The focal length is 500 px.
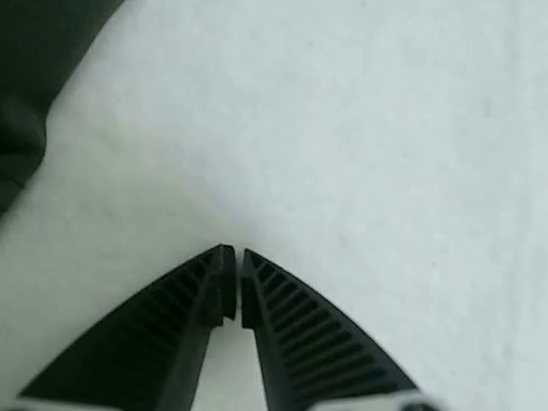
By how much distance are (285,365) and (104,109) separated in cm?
8.7

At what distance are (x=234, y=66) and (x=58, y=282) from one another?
0.078m

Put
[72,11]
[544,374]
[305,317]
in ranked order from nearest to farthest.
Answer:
[305,317], [72,11], [544,374]

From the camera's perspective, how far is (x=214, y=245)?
14.6 cm

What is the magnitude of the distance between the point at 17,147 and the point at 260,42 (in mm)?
71

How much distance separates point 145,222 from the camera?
14.2 centimetres

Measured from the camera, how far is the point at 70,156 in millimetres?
137

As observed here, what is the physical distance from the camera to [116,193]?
14.0 cm

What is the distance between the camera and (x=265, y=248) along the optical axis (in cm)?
14.8

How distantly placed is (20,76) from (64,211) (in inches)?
1.46

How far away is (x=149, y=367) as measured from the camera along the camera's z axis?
0.087 meters

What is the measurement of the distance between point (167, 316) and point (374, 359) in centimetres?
4.1

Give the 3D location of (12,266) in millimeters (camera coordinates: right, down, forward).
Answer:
(-72, 17, 139)

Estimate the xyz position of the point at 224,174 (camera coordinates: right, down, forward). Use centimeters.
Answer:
(-1.4, -0.9, 14.4)

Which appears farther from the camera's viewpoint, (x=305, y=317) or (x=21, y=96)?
(x=21, y=96)

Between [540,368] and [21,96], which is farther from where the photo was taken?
[540,368]

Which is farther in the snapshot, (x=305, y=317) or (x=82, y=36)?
(x=82, y=36)

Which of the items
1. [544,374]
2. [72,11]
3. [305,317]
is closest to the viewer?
[305,317]

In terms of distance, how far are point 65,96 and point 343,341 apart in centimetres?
9.8

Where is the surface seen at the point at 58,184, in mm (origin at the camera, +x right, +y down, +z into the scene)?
(-59, -6, 137)

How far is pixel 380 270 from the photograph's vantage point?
0.505 ft

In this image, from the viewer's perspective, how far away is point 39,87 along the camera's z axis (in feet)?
0.426

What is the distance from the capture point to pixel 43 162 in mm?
136
